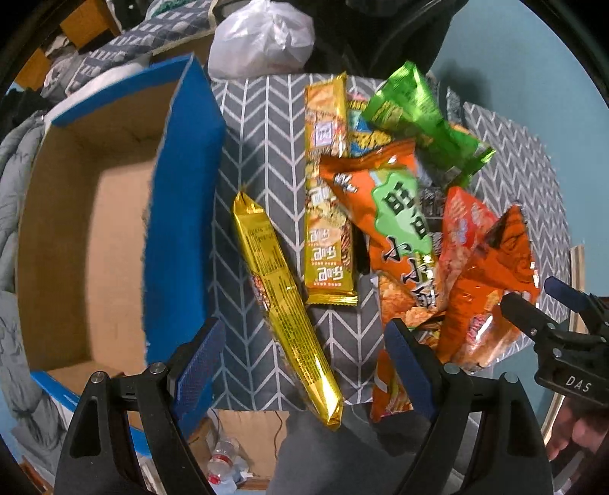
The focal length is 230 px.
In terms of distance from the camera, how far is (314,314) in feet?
0.693

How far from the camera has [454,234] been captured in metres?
0.183

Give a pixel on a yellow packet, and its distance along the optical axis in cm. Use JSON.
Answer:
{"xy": [326, 213], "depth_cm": 18.4}

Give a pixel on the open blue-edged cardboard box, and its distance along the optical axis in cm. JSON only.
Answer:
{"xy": [182, 213], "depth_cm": 14.6}

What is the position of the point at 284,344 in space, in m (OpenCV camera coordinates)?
(-0.014, 0.070, 0.175)

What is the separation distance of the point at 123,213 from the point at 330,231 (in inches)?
9.32

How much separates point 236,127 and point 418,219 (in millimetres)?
210

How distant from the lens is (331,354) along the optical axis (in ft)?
0.683

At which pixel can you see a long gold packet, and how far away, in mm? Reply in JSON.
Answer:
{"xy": [283, 304], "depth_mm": 179}

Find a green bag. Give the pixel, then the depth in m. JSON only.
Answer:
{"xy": [419, 118], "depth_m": 0.162}

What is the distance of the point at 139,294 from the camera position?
0.205 meters

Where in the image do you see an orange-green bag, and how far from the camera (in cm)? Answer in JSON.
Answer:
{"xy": [395, 213], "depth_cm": 13.7}

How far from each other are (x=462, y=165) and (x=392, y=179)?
110 mm

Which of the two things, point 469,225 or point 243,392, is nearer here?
point 469,225

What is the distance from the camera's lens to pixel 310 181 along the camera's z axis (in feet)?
0.622

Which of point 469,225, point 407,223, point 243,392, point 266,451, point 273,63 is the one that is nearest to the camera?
point 407,223

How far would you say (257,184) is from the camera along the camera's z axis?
8.66 inches

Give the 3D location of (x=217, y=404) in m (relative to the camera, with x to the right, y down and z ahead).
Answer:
(-0.090, 0.157, 0.199)

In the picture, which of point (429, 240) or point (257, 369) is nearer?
point (429, 240)

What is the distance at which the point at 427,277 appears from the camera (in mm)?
142

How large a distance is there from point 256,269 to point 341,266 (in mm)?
66

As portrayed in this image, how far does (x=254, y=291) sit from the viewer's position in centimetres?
19.0

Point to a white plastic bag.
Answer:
(262, 42)
